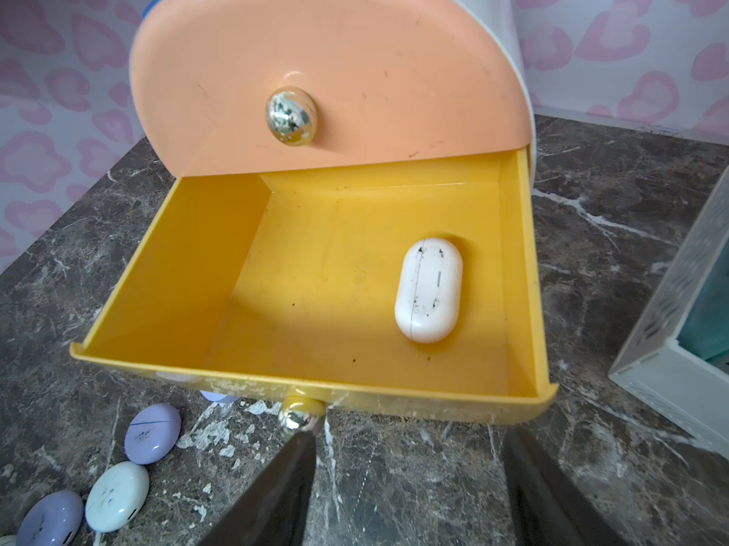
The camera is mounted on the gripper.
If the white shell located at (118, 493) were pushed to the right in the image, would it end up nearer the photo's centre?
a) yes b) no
a
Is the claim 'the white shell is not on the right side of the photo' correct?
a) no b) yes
b
